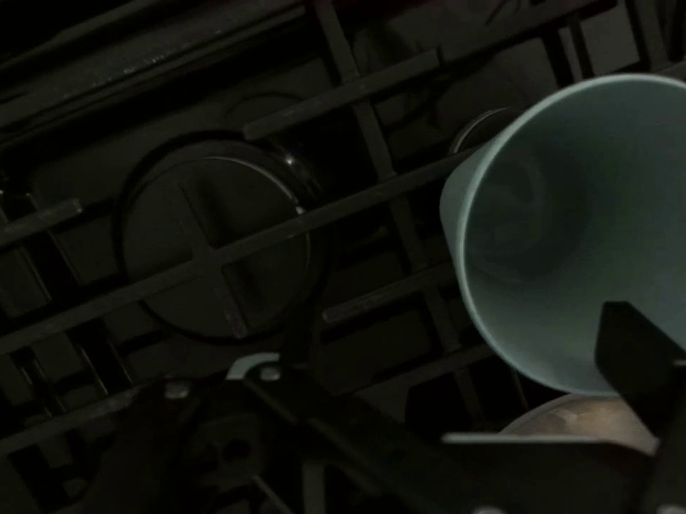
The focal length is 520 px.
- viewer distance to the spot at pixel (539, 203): 10 inches
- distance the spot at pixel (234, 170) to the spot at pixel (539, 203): 7 inches
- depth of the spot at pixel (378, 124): 10 inches
